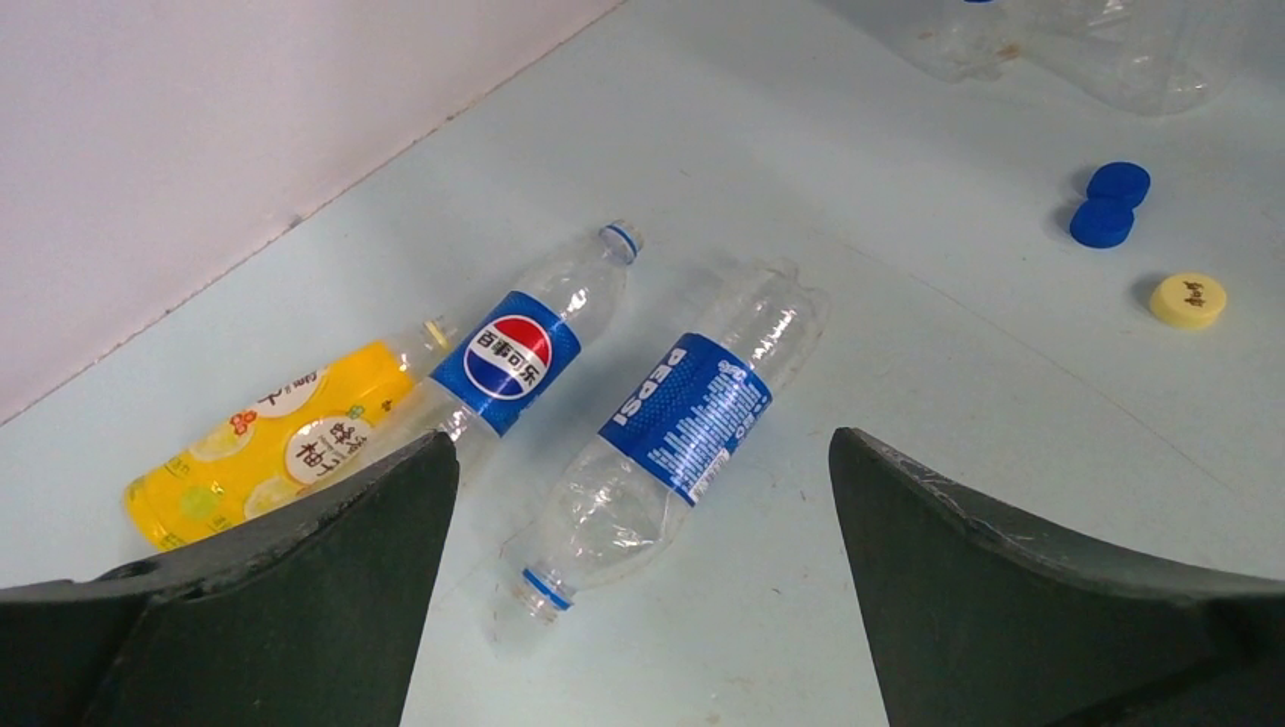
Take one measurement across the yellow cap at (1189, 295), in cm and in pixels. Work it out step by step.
Actual span ≈ 3.1 cm
Opposite edges: (1181, 329), (1195, 273)
Span in pixels = sqrt((1195 - 1181)^2 + (329 - 273)^2) = 58 px
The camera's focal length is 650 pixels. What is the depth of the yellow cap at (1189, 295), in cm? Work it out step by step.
Depth = focal length * actual span / span in pixels = 650 * 3.1 / 58 = 34.7 cm
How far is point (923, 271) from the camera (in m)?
0.402
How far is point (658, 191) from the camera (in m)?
0.495
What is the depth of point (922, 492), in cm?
10.3
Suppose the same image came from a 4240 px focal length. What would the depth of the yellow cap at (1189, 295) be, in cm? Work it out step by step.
Depth = focal length * actual span / span in pixels = 4240 * 3.1 / 58 = 226.6 cm
